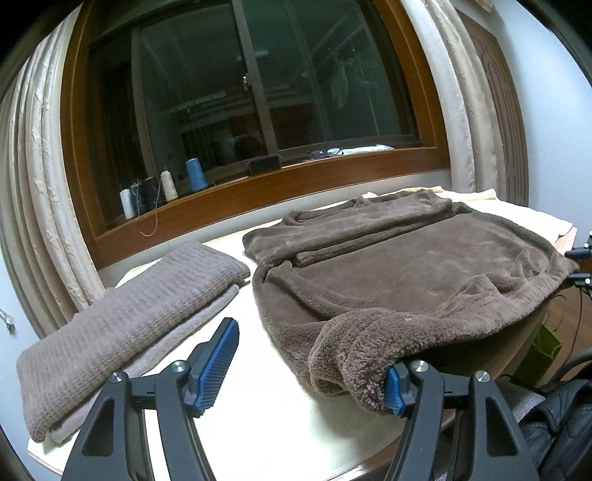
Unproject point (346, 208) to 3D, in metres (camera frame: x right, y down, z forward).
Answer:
(0.141, -0.144, 0.638)

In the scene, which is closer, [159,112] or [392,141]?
[159,112]

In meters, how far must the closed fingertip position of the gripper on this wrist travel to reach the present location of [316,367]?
0.032

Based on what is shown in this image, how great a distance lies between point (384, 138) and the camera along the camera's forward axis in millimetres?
821

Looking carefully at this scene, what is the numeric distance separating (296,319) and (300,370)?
6.8 cm

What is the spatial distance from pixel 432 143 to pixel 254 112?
0.766 meters

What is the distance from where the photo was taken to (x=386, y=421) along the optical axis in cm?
12.5

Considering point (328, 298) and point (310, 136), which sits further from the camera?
point (310, 136)

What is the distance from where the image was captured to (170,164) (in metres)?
0.685

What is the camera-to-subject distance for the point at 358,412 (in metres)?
0.140

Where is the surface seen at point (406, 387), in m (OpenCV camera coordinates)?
(0.039, 0.047, 0.066)

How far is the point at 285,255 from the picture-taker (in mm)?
368

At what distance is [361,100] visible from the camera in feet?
2.456

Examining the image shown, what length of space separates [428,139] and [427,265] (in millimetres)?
868

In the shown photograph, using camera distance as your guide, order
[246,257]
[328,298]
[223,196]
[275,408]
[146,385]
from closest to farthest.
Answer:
[146,385] → [275,408] → [328,298] → [246,257] → [223,196]

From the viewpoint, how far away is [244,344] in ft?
0.804

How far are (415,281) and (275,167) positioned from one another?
59.1 centimetres

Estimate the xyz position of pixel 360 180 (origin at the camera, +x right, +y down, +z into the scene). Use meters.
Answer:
(0.230, -0.286, 0.781)

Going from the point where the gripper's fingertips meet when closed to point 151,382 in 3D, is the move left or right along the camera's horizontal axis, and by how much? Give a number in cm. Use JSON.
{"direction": "left", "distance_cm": 5.7}

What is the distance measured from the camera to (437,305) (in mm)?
203

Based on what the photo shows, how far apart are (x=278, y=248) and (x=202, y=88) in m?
0.724

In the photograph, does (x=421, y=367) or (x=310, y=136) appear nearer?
(x=421, y=367)

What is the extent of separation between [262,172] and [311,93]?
389 mm

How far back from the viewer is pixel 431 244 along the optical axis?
1.062 ft

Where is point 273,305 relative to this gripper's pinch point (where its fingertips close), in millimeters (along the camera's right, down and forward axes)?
(-30, 24, 150)

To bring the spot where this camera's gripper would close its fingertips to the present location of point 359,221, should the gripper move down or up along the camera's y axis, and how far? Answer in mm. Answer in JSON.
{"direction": "up", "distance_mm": 109}

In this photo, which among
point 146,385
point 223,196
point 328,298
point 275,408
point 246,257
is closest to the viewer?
point 146,385
